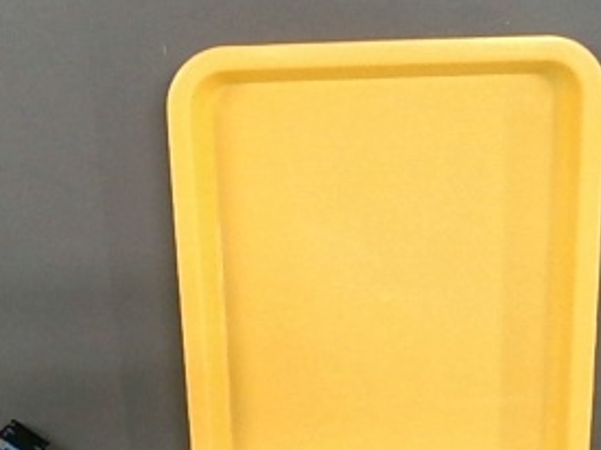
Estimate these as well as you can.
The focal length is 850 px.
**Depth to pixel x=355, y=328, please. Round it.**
57 centimeters.

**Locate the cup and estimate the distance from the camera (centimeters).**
Not found.

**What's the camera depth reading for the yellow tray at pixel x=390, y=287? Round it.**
57 centimeters.

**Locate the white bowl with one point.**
No white bowl in view.

